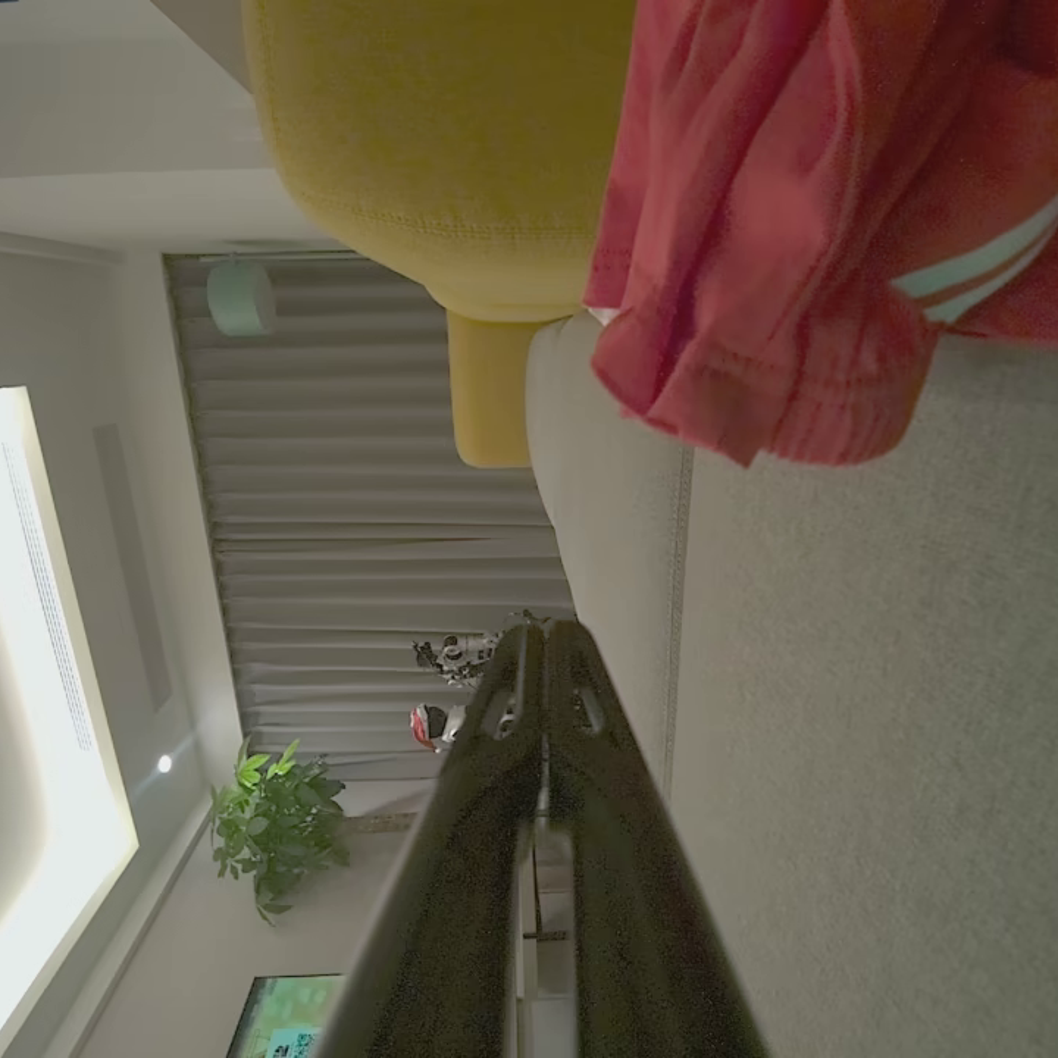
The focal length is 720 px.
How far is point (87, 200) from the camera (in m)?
2.00
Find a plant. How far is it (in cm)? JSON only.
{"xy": [274, 810], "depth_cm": 352.6}
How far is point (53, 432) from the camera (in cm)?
308.3
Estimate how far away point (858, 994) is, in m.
0.23
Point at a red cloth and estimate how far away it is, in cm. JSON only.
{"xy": [854, 130], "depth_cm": 9.9}
